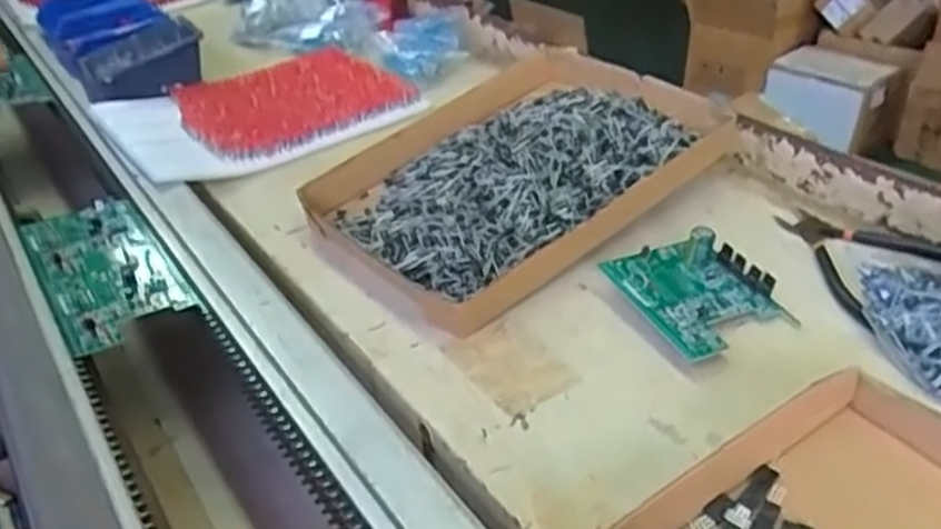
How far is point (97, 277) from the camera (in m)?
0.686
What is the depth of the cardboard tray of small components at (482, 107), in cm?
73.2
